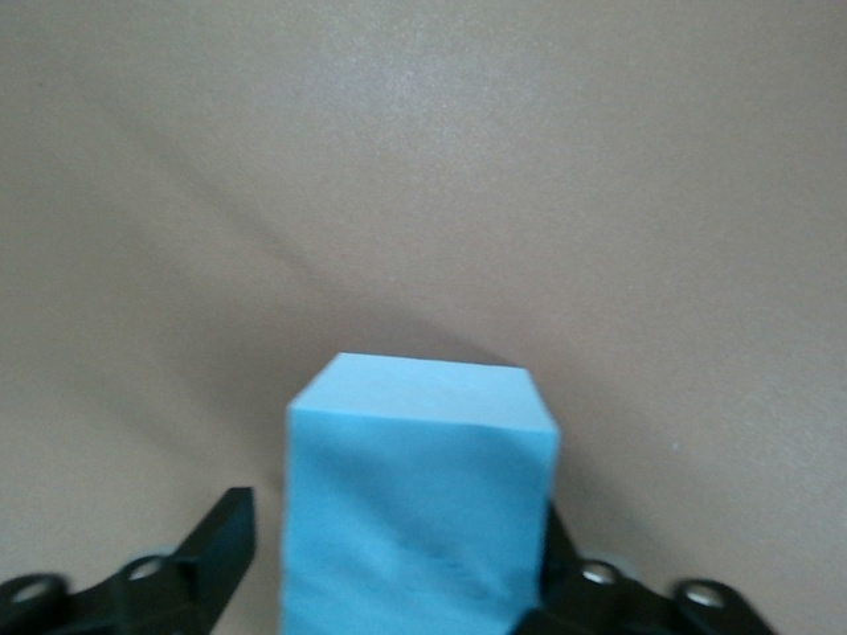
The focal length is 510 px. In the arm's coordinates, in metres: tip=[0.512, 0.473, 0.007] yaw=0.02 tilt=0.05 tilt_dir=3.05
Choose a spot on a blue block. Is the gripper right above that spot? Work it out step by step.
Blue block: pixel (417, 508)
Going straight down, the gripper lands at: (393, 505)
Gap right in the image ≈ 0.010 m
Gap up in the image ≈ 0.023 m
Image right, in the arm's axes = (cos(yaw), sin(yaw)) = (cos(0.02), sin(0.02)) = (1.000, 0.020)
Image up, in the arm's axes = (-sin(yaw), cos(yaw)) = (-0.020, 1.000)
Move = gap right × image right + gap up × image up = 0.010 × (1.000, 0.020) + 0.023 × (-0.020, 1.000) = (0.010, 0.023) m
New position = tip + move = (0.512, 0.473) + (0.010, 0.023) = (0.522, 0.496) m
Length of the move = √(0.010² + 0.023²) = 0.025 m
Lined up (within 0.02 m)? 0.025 ≥ 0.02, so no
